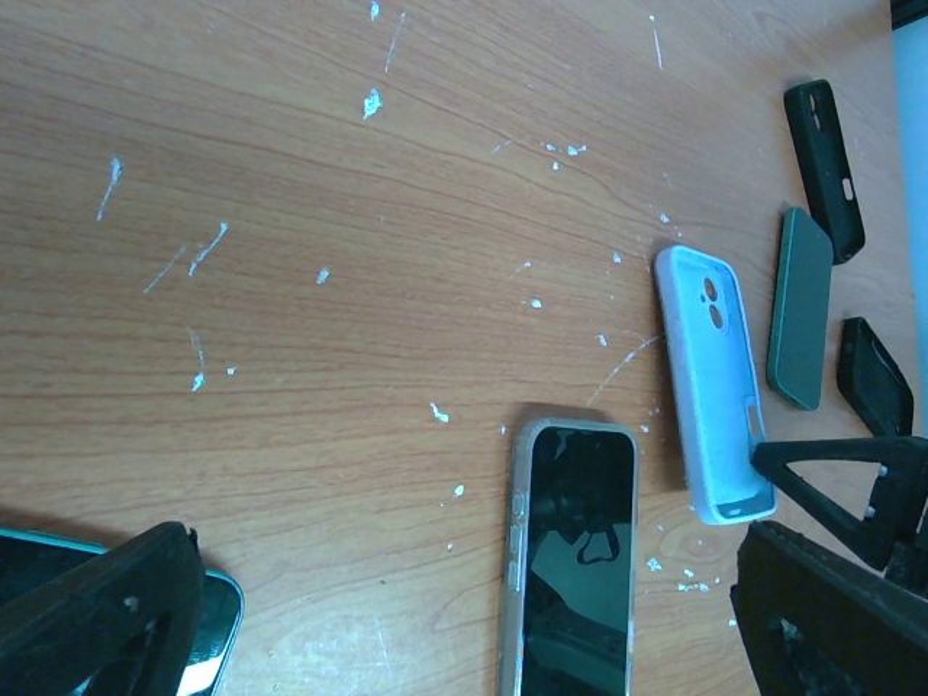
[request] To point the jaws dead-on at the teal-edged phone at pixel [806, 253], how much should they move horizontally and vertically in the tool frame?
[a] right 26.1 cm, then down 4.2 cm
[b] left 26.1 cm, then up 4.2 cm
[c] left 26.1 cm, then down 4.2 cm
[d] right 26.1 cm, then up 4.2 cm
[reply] a
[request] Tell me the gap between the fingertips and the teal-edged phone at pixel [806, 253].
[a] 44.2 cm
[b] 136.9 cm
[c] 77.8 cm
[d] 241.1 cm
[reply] a
